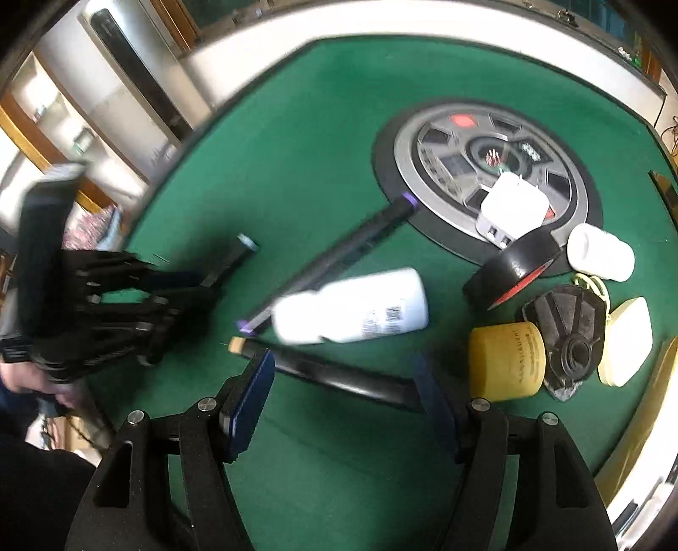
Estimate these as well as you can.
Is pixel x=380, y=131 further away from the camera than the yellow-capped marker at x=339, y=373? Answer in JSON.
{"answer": true}
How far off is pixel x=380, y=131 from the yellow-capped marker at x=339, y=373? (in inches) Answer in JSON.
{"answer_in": 7.8}
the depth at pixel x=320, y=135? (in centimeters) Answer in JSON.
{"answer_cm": 21.3}
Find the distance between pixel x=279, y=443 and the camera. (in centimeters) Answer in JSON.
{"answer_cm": 12.0}
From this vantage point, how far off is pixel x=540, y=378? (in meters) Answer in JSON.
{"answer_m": 0.087}
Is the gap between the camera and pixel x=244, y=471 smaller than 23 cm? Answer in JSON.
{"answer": true}
